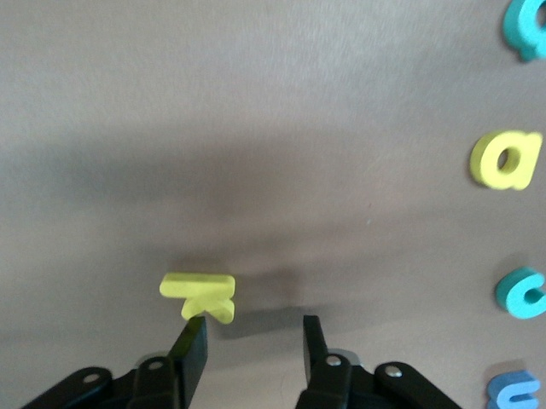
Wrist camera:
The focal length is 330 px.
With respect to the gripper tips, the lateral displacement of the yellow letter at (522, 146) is 5in to the right.
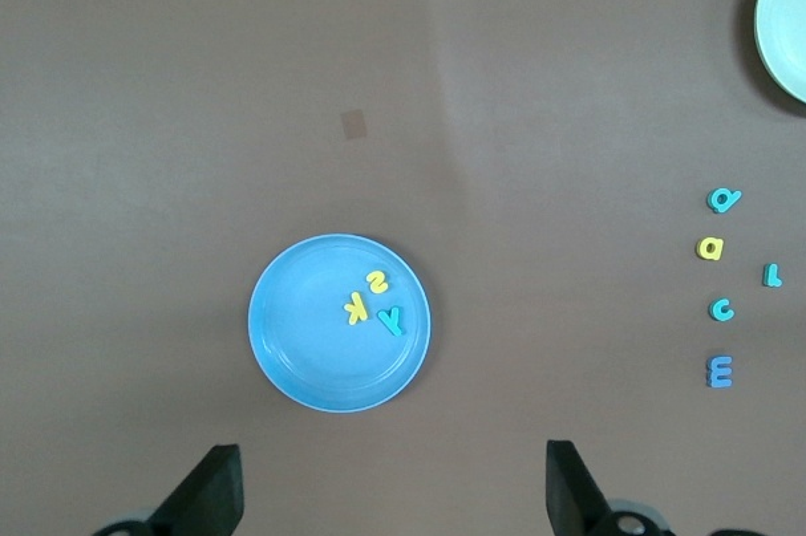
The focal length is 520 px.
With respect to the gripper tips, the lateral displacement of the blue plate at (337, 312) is 4in to the left.
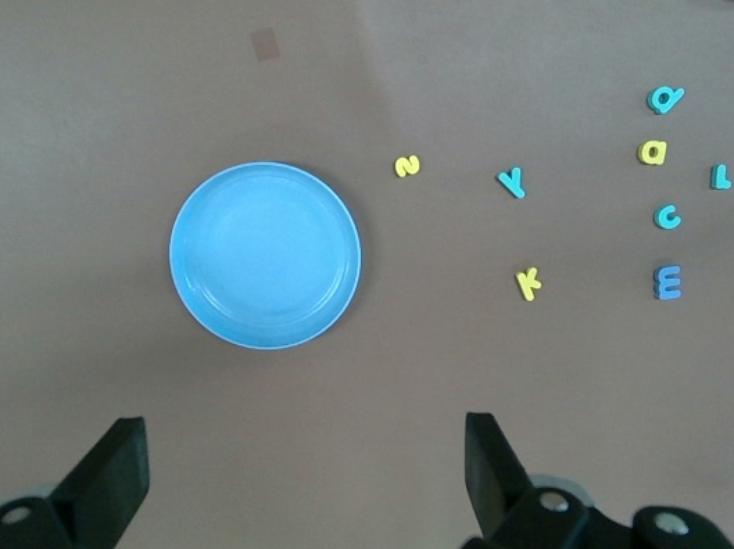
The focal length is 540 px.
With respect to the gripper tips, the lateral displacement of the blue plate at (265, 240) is 3in to the left.
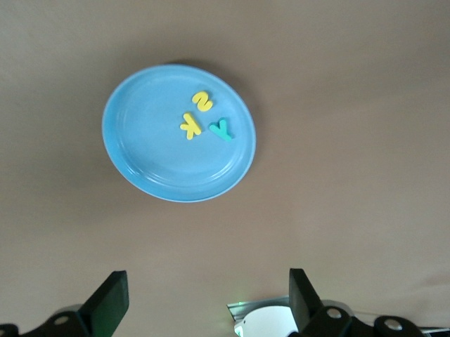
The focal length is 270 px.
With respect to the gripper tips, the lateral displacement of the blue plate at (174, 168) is 3in to the left.
